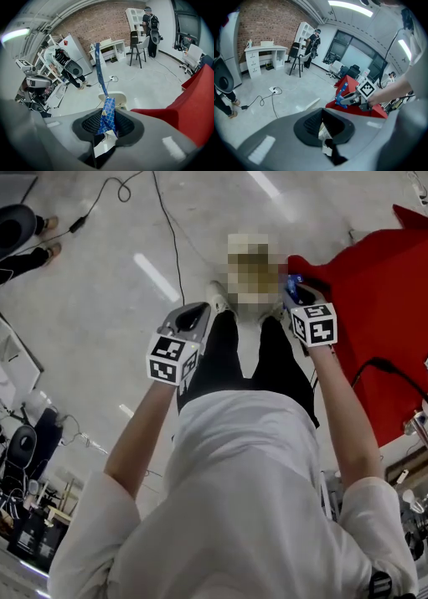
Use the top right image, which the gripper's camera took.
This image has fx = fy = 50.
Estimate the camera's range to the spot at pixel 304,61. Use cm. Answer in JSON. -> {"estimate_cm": 131.6}
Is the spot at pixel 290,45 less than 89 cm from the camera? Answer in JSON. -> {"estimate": false}
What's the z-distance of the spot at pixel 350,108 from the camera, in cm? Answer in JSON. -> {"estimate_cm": 37.3}
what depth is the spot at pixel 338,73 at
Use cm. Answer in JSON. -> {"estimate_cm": 271.5}
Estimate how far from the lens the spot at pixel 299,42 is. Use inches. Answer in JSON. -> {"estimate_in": 69.4}
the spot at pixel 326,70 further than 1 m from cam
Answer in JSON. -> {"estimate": true}
